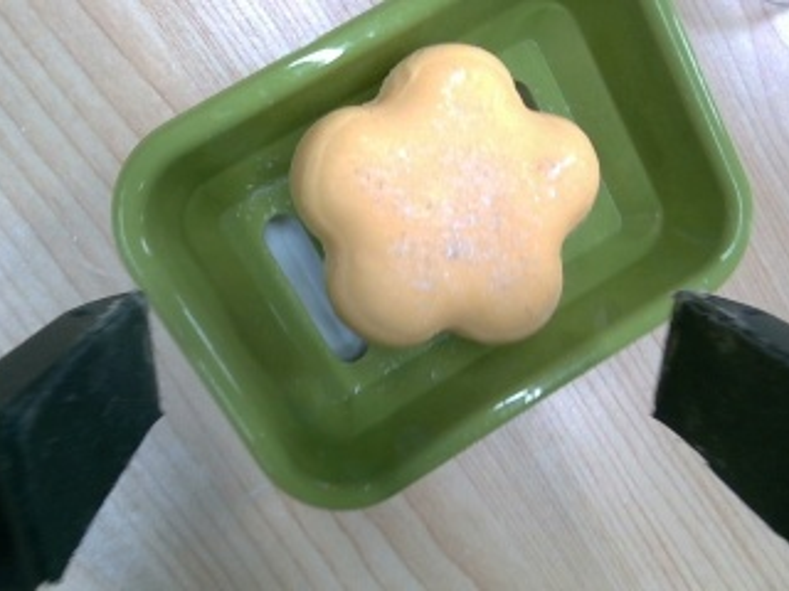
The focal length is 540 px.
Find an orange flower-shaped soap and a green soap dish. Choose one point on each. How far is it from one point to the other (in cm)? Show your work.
Orange flower-shaped soap: at (447, 195), depth ≈ 8.8 cm
Green soap dish: at (176, 247), depth ≈ 11.1 cm
Difference across the image ≈ 5.4 cm
Depth difference = 11.1 - 8.8 = 2.3 cm
Straight-line distance = √(difference across the image² + depth difference²) = √(5.4² + 2.3²) = 5.9 cm
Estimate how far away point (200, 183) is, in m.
0.120
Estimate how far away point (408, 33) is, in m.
0.106
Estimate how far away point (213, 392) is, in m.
0.106
